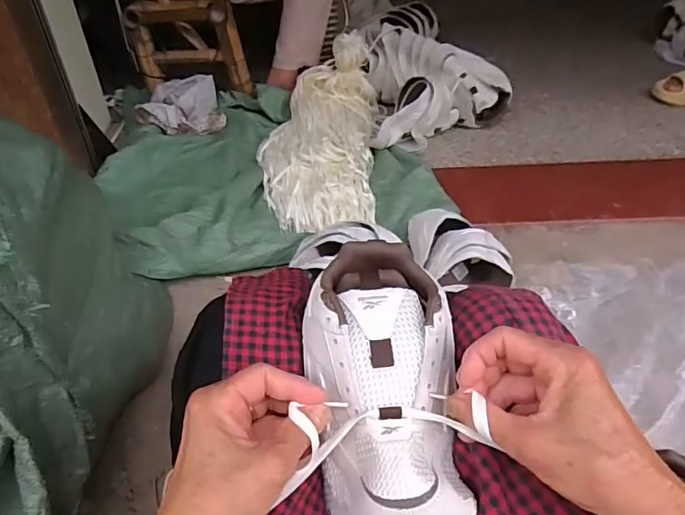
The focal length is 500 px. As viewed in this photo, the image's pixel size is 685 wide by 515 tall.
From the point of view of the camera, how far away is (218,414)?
29.5 cm

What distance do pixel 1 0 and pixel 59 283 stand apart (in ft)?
1.994

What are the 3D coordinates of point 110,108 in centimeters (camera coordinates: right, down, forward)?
(-67.0, -43.0, 138.6)

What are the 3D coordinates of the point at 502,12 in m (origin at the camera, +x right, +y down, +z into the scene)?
(0.591, -0.919, 1.965)

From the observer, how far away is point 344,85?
1302 mm

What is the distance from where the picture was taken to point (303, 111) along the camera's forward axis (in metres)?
1.236

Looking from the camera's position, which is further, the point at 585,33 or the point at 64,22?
the point at 585,33

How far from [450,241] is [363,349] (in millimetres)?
530

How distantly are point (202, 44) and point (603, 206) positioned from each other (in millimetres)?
1039

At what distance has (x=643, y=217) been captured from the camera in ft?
3.407

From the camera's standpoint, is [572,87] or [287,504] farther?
[572,87]

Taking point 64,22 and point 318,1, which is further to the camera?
point 318,1

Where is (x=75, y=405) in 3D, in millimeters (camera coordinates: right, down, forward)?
(-316, 175, 560)

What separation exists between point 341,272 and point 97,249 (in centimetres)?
50.1

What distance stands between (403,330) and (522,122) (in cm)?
110.2

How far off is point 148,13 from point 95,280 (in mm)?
869

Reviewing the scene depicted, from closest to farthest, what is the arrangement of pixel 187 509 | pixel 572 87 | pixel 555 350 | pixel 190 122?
pixel 187 509 → pixel 555 350 → pixel 190 122 → pixel 572 87

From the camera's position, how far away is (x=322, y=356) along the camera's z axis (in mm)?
372

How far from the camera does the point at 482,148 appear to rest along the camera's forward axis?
124.2 cm

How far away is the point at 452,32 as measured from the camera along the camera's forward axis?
1.815 m

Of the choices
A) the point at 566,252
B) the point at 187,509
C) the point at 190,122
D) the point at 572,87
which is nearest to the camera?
the point at 187,509

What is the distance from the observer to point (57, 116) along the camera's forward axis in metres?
1.035

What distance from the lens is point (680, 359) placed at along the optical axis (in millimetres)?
812
